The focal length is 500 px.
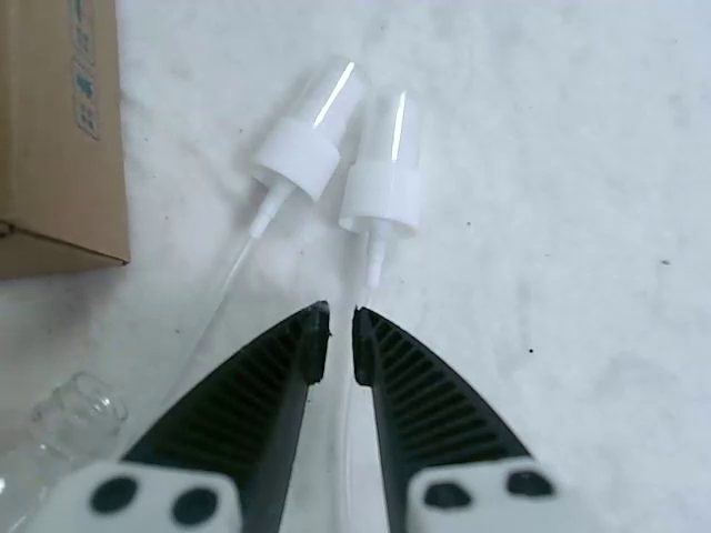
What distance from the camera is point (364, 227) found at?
0.159 meters

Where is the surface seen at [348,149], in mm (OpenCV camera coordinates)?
(-5, -39, 165)

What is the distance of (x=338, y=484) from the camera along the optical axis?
149 millimetres

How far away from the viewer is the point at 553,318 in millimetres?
158

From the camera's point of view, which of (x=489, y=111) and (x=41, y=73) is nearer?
(x=41, y=73)

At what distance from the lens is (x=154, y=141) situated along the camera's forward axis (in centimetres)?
16.4

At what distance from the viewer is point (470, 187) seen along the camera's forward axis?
16.4 centimetres

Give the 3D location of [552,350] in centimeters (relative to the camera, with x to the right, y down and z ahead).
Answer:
(5.8, 2.6, 15.6)

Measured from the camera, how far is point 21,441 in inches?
5.86

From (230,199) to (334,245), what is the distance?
3.7 centimetres

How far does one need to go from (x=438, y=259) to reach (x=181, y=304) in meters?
0.082

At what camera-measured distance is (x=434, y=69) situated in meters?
0.170

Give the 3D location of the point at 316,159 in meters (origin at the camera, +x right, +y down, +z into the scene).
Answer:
(-0.015, -0.033, 0.152)

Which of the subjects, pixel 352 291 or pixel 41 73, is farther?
pixel 352 291

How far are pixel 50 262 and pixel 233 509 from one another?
10.0 centimetres

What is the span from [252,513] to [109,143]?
0.119 m

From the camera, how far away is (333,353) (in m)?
0.155

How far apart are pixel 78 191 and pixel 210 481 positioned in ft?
0.291

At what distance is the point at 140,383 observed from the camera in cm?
15.2

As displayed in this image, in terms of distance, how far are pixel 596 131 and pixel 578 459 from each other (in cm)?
10.5
